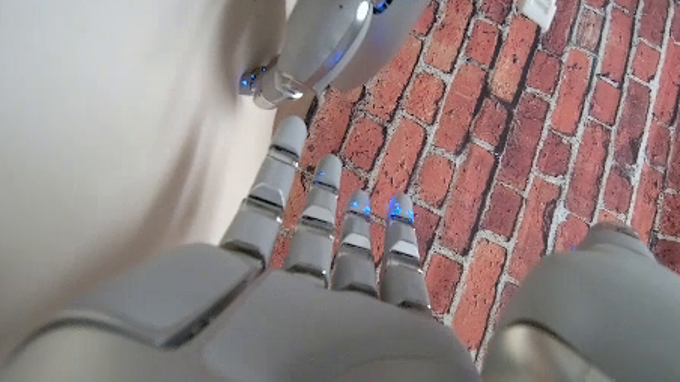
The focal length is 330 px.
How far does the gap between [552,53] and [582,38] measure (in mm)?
83

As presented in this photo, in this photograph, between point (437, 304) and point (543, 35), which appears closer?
point (437, 304)

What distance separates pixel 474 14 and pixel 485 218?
393mm

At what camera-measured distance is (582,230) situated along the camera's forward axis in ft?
1.79

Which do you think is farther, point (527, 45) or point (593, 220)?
point (527, 45)

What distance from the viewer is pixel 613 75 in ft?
2.06

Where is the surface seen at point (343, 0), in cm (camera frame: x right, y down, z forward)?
(0.4, -8.8, 17.6)

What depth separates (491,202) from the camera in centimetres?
56.6

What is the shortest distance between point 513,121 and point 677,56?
431 mm

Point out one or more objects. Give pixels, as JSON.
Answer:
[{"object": "foam", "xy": [57, 98]}]

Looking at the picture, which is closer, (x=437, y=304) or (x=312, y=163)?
(x=437, y=304)

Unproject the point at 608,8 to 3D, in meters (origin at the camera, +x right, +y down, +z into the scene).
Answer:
(0.587, -0.370, 0.668)

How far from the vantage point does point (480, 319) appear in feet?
1.69

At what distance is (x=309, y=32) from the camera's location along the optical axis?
0.608 feet

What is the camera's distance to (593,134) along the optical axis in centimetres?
59.5

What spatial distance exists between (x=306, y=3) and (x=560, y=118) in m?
0.62

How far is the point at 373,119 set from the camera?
2.016 ft

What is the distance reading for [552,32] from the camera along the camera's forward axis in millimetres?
653
